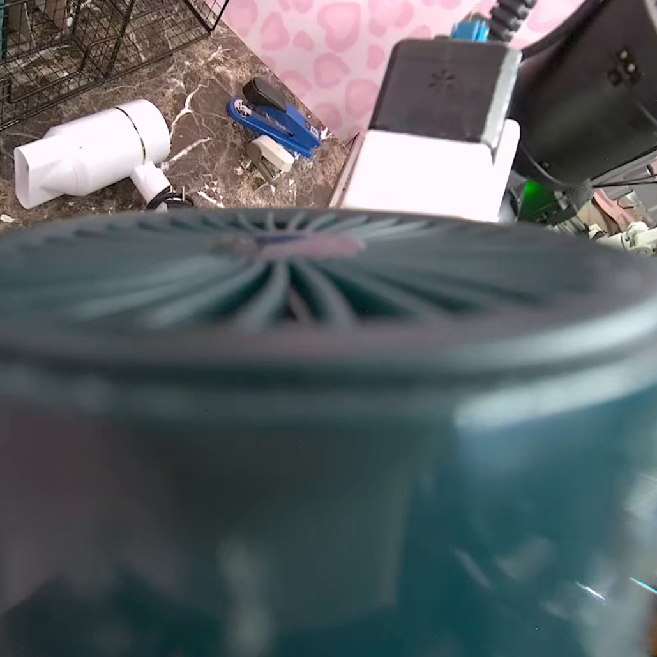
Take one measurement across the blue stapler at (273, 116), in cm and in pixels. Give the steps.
Physical size ≈ 13.5 cm
Edge pixels: (243, 97), (319, 146)
Size in the image = sqrt((319 - 243)^2 + (146 - 97)^2) = 90 px
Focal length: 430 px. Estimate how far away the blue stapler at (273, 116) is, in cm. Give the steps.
Distance = focal length * physical size / size in the image = 430 * 13.5 / 90 = 64.5 cm
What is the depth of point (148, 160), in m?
0.470
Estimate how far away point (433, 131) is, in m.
0.101
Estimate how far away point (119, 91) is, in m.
0.532
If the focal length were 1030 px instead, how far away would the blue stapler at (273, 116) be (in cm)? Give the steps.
Distance = focal length * physical size / size in the image = 1030 * 13.5 / 90 = 154.5 cm
